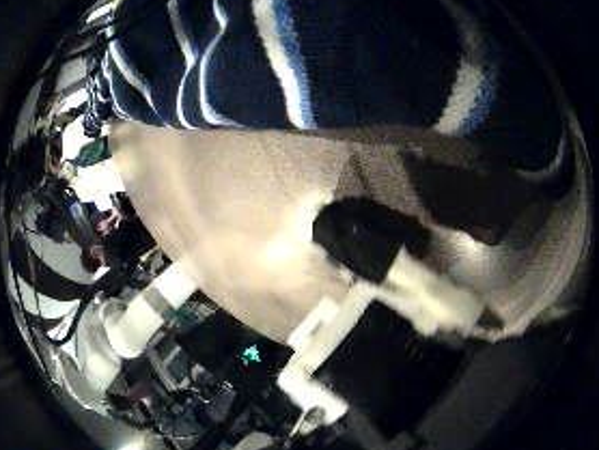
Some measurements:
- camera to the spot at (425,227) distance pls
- 0.046 meters
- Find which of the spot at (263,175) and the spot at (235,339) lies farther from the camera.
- the spot at (235,339)
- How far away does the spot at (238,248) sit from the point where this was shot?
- 0.110 meters
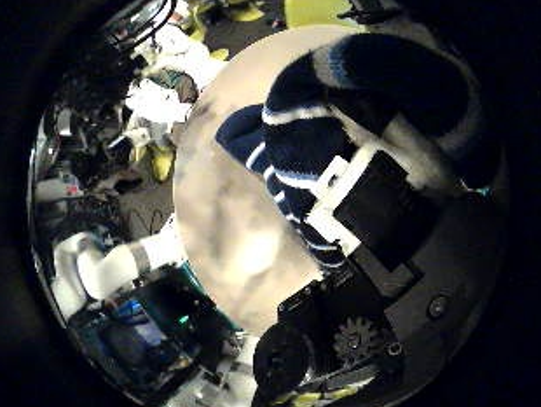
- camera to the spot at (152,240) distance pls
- 0.275 meters
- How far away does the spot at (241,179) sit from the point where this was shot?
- 0.217 meters
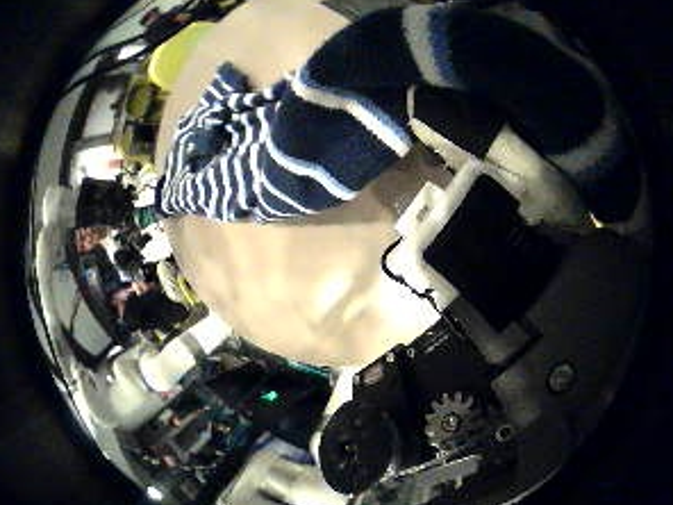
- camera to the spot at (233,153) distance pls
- 0.186 meters
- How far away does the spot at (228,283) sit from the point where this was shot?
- 0.319 meters
